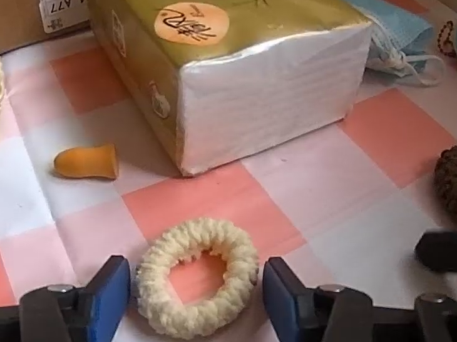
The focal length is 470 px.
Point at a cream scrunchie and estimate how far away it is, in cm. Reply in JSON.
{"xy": [196, 284], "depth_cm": 16.3}
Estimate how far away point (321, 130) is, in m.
0.225
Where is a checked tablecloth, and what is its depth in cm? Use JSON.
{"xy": [328, 187], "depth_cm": 20.0}
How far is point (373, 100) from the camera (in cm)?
24.3
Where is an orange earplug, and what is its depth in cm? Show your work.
Location: (86, 164)
Edges: (52, 162), (118, 162)
Apparent span = 118 - 52 = 66 px
Physical span: about 2.9 cm
Depth = focal length * physical span / apparent span = 470 * 2.9 / 66 = 20.7 cm
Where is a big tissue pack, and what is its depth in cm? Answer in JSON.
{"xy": [228, 37], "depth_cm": 17.3}
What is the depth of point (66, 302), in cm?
10.4
